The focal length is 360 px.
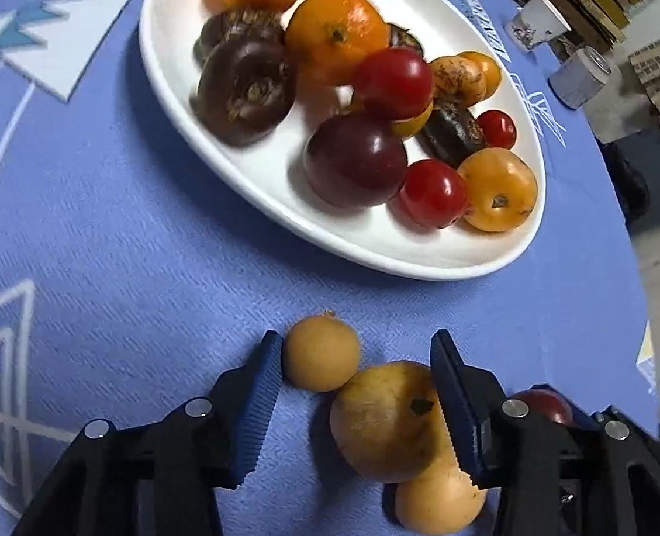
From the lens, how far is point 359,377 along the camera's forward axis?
119mm

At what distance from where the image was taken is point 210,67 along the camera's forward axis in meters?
0.107

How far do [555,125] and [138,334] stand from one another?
1.476 feet

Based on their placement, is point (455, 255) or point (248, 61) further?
point (455, 255)

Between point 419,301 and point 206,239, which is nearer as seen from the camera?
point 206,239

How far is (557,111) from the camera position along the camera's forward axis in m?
0.374

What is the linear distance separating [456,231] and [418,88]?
83 millimetres

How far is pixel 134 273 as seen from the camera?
0.113m

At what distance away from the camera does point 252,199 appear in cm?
10.5

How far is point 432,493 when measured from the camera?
115mm

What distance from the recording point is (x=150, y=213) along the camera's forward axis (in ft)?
0.398

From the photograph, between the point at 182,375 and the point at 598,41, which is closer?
the point at 182,375

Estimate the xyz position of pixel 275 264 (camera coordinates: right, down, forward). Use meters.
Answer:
(-0.021, -0.001, 0.140)

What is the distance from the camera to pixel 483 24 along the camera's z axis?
1.149 feet

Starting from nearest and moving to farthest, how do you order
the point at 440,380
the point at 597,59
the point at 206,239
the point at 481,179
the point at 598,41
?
the point at 440,380 < the point at 206,239 < the point at 481,179 < the point at 597,59 < the point at 598,41

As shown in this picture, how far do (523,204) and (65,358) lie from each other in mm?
206

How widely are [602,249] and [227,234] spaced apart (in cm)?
37.4

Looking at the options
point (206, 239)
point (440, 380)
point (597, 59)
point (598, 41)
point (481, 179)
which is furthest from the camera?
point (598, 41)

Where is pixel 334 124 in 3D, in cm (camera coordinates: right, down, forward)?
(0.1, -5.2, 12.4)

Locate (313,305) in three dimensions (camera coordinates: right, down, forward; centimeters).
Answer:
(-0.7, 1.5, 14.3)

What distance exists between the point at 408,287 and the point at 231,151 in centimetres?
10.1

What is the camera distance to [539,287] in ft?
0.734

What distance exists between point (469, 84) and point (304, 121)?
10.3 cm
